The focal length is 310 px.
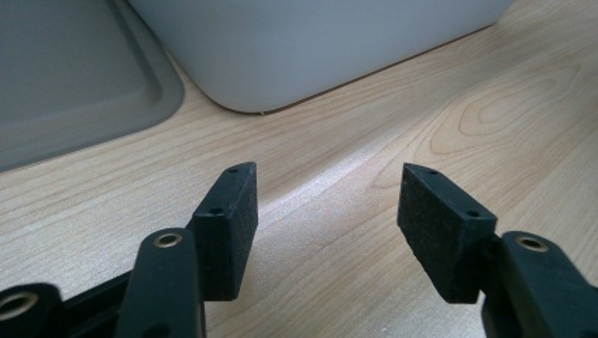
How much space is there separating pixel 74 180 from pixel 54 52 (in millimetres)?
82

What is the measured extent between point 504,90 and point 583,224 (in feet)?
0.34

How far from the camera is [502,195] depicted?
152mm

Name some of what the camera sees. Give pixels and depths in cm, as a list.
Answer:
- grey lid [69, 78]: 14.5 cm
- white divided box [318, 48]: 14.3 cm

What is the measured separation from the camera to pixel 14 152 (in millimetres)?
119

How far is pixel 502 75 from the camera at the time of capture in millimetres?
225

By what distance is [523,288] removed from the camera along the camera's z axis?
0.173ft

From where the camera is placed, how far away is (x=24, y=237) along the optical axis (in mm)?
102

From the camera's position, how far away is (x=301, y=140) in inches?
5.92

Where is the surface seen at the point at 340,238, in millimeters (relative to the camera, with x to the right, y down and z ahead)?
(17, 28, 122)

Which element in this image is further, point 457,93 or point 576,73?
point 576,73

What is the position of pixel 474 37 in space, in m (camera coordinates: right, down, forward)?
(0.150, -0.111, 0.256)

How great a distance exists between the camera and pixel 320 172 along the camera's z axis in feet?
0.46

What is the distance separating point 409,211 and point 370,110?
94mm

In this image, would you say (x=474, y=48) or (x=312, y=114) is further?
(x=474, y=48)

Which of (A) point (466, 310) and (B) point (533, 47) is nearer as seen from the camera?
(A) point (466, 310)

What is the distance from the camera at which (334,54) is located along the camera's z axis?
154 mm

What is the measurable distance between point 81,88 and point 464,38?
272 millimetres
